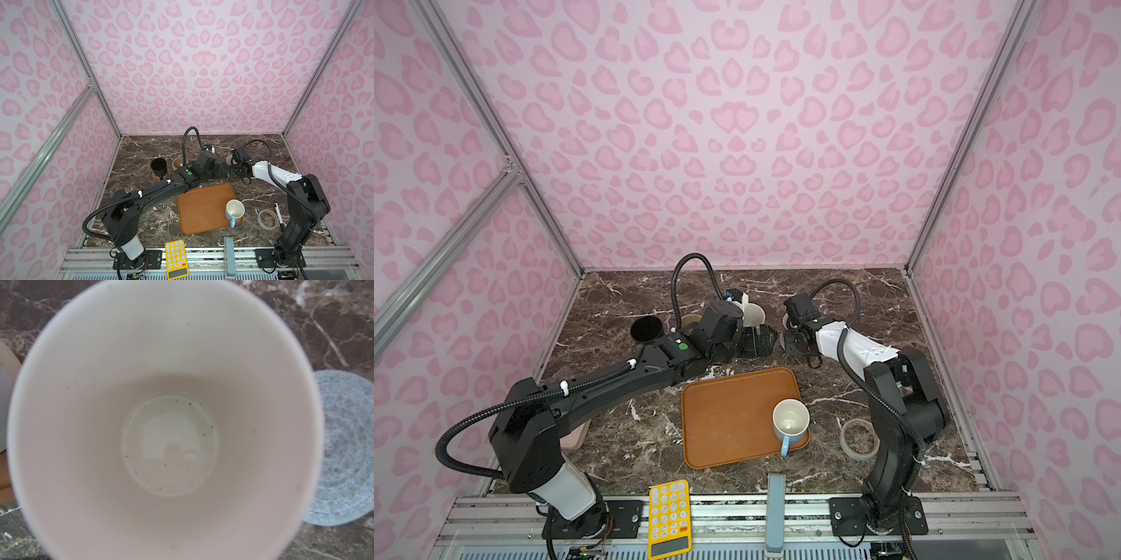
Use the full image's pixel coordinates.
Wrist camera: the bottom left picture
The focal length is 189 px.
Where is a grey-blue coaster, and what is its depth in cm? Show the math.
Location: (356, 447)
Edges: (350, 521), (361, 377)
Size in pixels = sqrt((361 - 350)**2 + (521 - 377)**2) = 144 px
Physical size ~ 10.1 cm
Depth = focal length * physical size / size in pixels = 189 * 10.1 / 144 = 13.3 cm
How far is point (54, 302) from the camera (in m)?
0.150
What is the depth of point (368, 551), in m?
0.145
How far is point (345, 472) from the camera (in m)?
0.140
